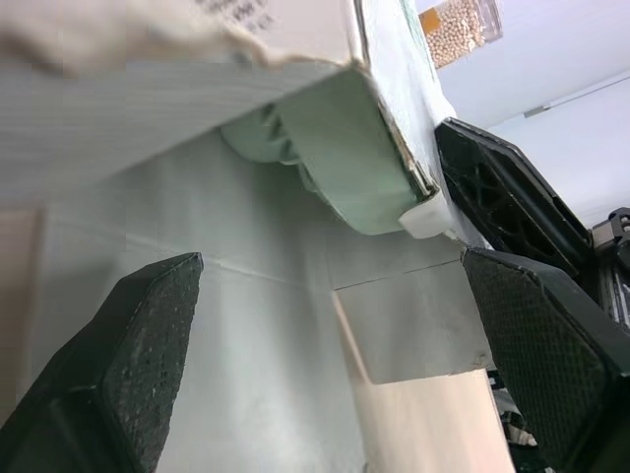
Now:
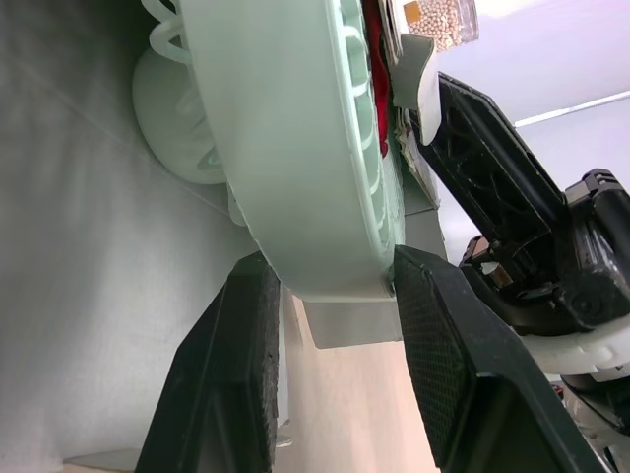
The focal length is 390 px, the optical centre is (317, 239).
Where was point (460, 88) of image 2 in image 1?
[488, 144]
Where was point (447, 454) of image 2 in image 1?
on the gripper
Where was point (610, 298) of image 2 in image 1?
out of view
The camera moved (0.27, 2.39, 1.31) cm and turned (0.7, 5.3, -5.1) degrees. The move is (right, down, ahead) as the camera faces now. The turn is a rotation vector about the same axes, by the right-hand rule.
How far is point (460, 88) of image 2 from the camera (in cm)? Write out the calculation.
In image 1: (488, 144)
Lens distortion: small
With the camera's turn undone = (488, 144) rotated by (-0.7, -5.3, 5.1) degrees = (453, 166)
Parallax in y = 166 − 88 = 78 px
Pixels from centre = 166 − 239 = -73 px
Depth = (focal length × move down − pixels from centre × move ahead) ÷ parallax = (390 × 2.39 − (-73) × 1.31) ÷ 78 = (932.1 − (-95.63)) ÷ 78 = 1027.73 ÷ 78 = 13.2 cm
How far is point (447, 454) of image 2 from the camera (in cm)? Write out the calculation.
In image 1: it moves with the camera, so can't triangulate
Estimated depth ≈ 6.6 cm
